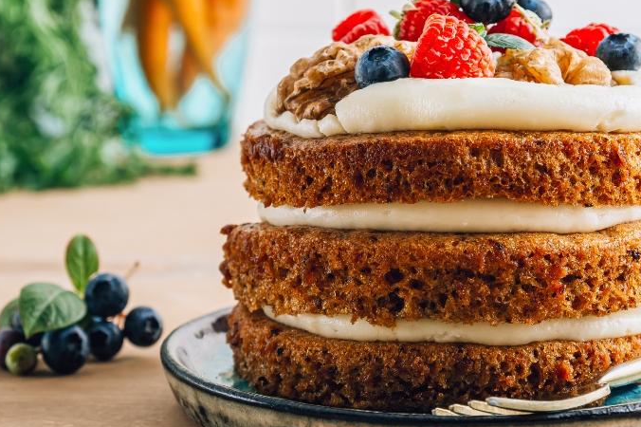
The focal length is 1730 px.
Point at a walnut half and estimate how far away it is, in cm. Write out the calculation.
Position in the image: (328, 76)
Endpoints: (276, 108), (413, 42)
Apparent span = √((413 − 276)² + (108 − 42)²) = 152 px
Real span ≈ 4.0 cm
Depth = focal length × real span ÷ apparent span = 1730 × 4.0 ÷ 152 = 45.5 cm
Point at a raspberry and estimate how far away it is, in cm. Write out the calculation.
Position in the image: (450, 50)
Endpoints: (416, 46), (493, 59)
Apparent span = √((493 − 416)² + (59 − 46)²) = 78 px
Real span ≈ 2.0 cm
Depth = focal length × real span ÷ apparent span = 1730 × 2.0 ÷ 78 = 44.4 cm
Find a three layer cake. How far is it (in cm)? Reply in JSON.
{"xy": [458, 221], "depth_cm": 43.5}
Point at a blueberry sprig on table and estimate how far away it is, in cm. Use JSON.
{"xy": [70, 319], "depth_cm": 50.2}
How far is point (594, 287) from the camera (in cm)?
44.0
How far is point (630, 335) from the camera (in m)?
0.455
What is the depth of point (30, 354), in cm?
50.4
